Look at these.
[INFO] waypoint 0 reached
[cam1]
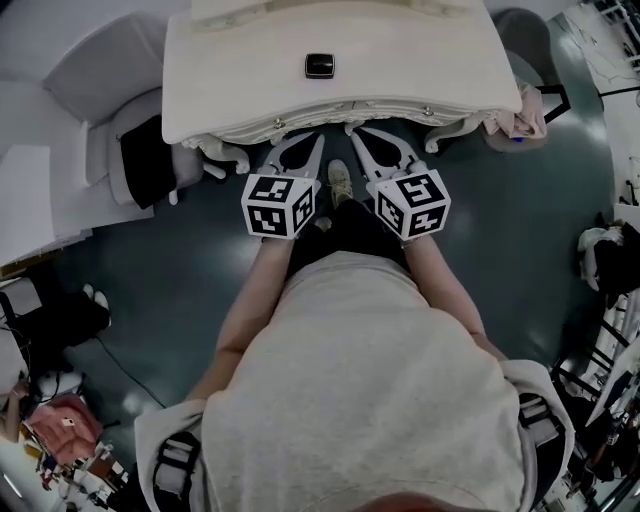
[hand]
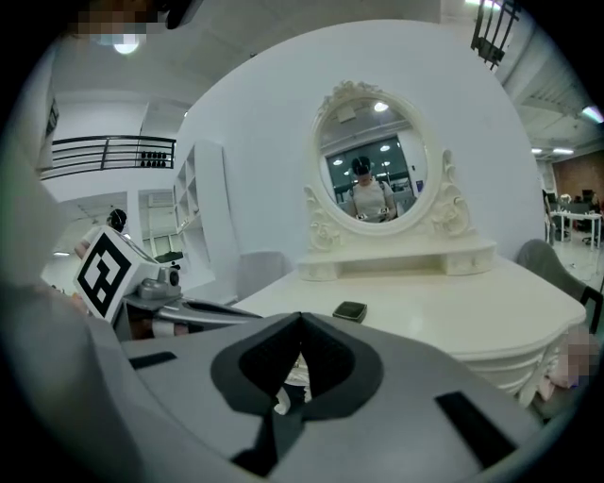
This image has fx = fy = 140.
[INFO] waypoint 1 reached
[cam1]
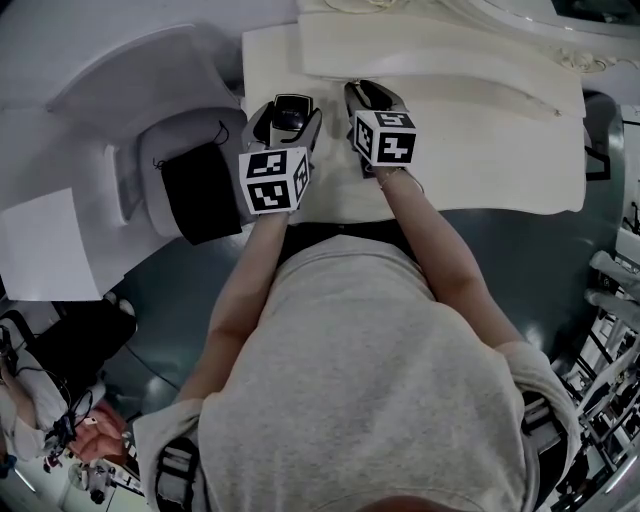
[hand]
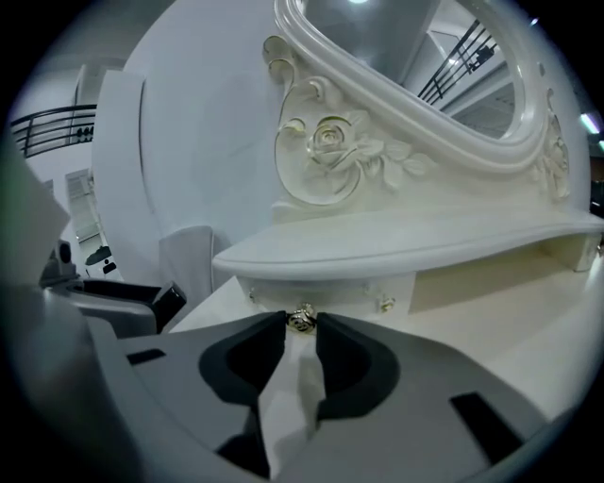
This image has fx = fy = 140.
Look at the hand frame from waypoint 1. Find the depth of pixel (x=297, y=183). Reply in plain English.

The camera sees pixel (x=297, y=183) at a depth of 19.6 centimetres.

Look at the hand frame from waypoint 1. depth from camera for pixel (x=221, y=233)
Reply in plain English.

The scene depth at pixel (x=221, y=233) is 34.0 centimetres.

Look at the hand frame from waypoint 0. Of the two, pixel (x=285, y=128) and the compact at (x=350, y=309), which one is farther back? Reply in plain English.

As for pixel (x=285, y=128) and the compact at (x=350, y=309), the farther away is pixel (x=285, y=128).

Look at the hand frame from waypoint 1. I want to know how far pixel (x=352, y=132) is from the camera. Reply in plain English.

The camera sees pixel (x=352, y=132) at a depth of 14.4 centimetres.

